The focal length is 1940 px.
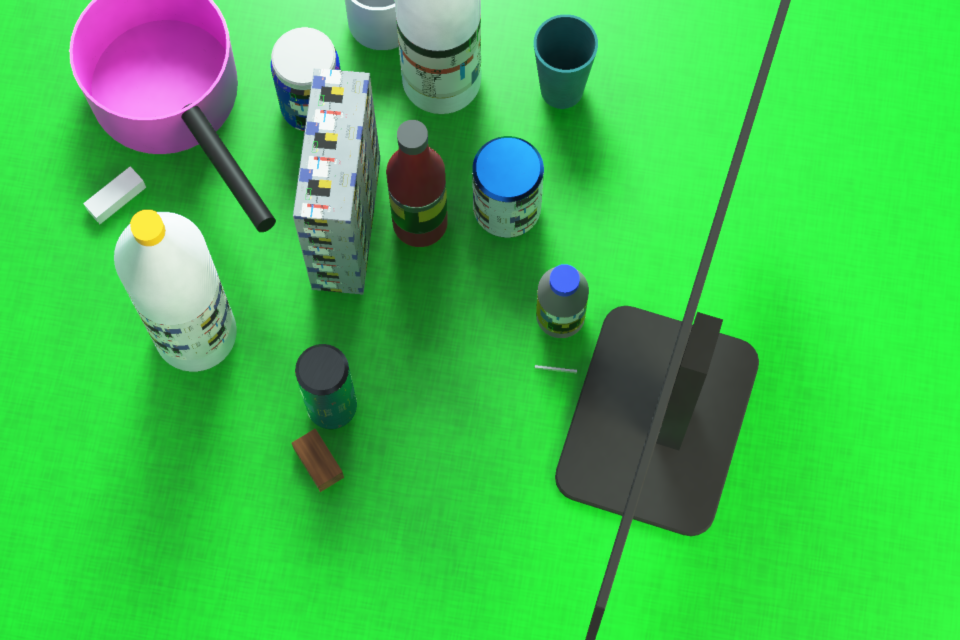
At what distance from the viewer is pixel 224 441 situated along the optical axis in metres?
2.03

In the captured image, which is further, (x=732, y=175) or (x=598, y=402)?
(x=598, y=402)

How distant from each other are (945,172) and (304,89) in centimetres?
70.2

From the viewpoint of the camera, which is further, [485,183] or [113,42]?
[113,42]

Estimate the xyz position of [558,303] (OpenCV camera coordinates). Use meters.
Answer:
(0.080, -0.017, 1.979)

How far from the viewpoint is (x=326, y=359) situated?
191.6 cm

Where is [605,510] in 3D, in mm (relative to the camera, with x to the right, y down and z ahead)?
(129, 196, 2000)

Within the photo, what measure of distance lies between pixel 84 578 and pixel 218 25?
2.010ft

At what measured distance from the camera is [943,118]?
2.14 m

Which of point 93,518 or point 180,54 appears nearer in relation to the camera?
point 93,518

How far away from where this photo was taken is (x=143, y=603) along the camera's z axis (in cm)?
197.4

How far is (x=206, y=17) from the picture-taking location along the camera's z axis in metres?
2.14

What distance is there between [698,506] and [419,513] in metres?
0.29

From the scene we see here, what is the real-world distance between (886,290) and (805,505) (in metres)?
0.26

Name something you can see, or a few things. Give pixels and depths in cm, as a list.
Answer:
- can [326, 386]: 190.7 cm
- cup [564, 52]: 212.4 cm

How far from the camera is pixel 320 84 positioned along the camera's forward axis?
75.73 inches

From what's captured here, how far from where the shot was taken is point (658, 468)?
6.584 feet

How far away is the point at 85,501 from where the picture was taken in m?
2.01
